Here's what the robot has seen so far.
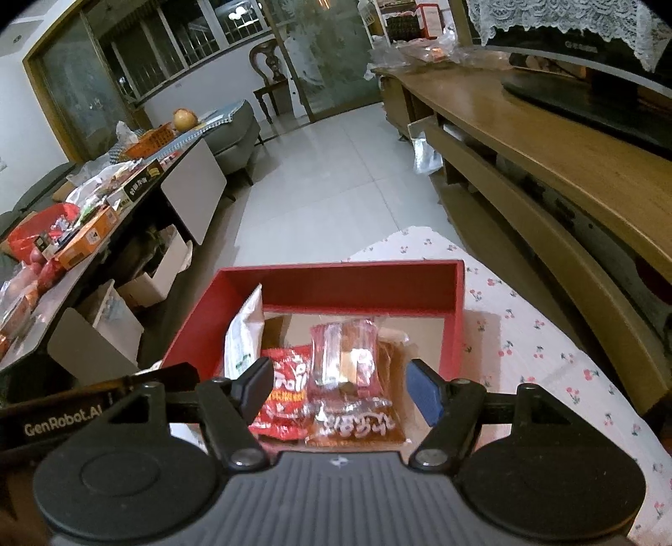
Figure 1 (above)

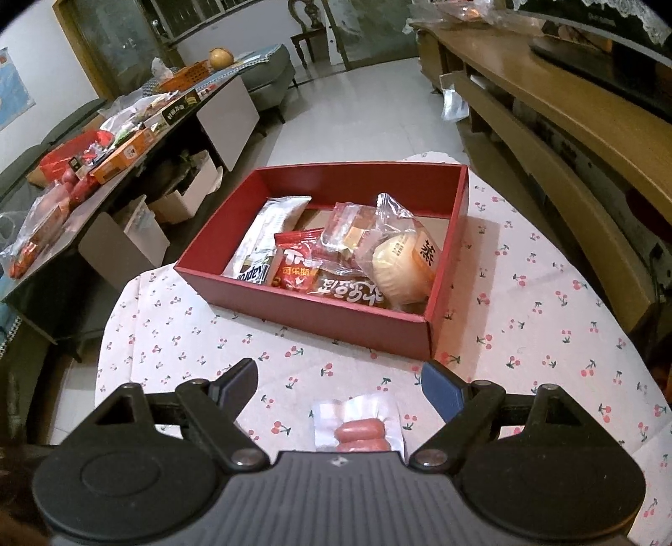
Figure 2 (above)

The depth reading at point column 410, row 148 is 39in.
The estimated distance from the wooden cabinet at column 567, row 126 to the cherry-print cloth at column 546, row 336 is 8in.
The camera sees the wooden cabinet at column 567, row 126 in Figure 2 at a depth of 9in.
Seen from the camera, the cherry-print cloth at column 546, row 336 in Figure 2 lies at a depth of 9in.
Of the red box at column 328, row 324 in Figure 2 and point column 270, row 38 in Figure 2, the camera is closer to the red box at column 328, row 324 in Figure 2.
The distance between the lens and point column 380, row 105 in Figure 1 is 81in.
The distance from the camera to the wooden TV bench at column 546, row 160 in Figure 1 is 10in.
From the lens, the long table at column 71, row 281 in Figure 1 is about 19in away.
